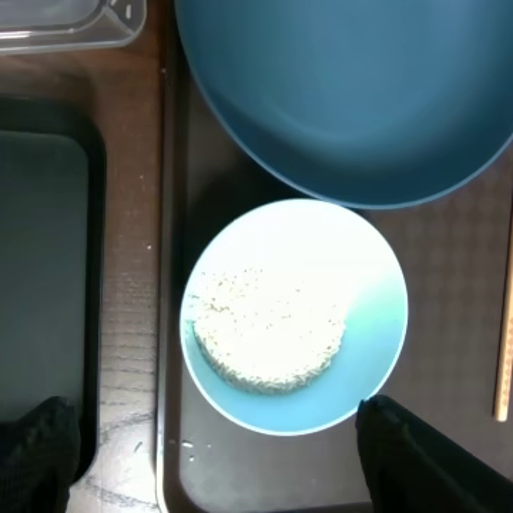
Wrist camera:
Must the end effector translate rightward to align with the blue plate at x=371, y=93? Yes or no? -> yes
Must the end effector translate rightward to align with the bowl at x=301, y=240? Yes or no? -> yes
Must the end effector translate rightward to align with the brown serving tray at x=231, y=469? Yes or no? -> yes
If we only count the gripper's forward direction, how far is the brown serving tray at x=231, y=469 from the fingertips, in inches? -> ~5 inches
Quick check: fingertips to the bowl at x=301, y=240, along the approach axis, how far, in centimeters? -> ~16 centimeters
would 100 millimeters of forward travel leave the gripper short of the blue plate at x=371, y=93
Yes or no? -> yes
